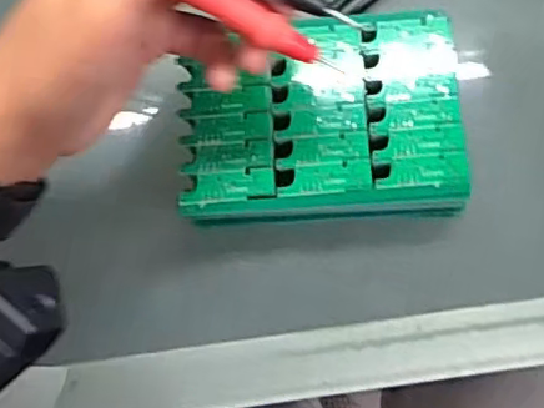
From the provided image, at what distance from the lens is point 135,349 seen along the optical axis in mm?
359

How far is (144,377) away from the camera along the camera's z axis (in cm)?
35.5

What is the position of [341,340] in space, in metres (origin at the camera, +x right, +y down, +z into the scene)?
(0.034, 0.064, 0.356)

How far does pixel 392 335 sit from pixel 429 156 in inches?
3.53

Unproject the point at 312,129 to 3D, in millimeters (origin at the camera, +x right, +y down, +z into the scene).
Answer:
(19, -35, 327)

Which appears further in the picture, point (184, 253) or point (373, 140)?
point (184, 253)

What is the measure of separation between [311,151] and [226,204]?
0.044 metres

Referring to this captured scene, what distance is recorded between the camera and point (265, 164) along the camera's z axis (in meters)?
0.326

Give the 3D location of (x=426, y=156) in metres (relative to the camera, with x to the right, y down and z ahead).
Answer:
(0.069, -0.022, 0.322)

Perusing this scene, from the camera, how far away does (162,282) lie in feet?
1.190

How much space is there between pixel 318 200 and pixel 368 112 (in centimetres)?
4.6

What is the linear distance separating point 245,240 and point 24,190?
0.367 feet

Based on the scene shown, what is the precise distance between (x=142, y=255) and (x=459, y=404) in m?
0.379

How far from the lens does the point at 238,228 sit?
35.7 centimetres

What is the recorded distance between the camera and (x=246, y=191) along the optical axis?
0.325 meters

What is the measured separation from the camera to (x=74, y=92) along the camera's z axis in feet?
0.818

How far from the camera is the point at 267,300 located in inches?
14.00

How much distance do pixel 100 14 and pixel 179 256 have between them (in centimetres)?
16.0

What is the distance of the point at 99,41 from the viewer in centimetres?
23.4
